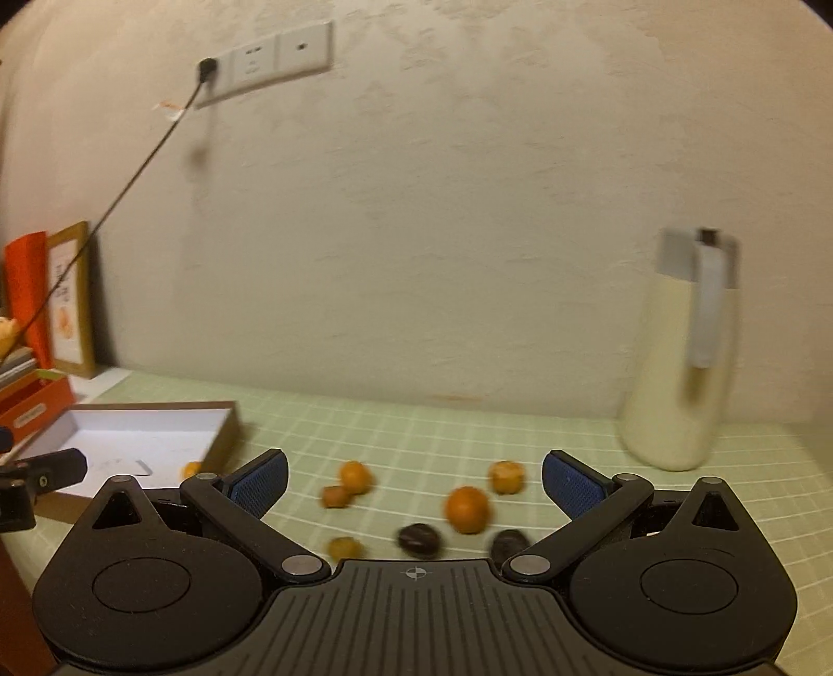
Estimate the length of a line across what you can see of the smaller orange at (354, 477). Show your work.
Physical size ≈ 3.6 cm
Opposite edges: (342, 464), (367, 490)
Apparent size = √((367 − 342)² + (490 − 464)²) = 36 px
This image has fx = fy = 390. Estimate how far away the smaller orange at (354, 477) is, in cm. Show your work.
Depth = focal length × physical size ÷ apparent size = 390 × 3.6 ÷ 36 = 39.0 cm
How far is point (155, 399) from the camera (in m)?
0.553
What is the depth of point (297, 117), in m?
0.463
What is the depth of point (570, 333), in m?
0.492
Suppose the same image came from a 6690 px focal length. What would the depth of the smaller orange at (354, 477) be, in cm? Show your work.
Depth = focal length × physical size ÷ apparent size = 6690 × 3.6 ÷ 36 = 669.0 cm
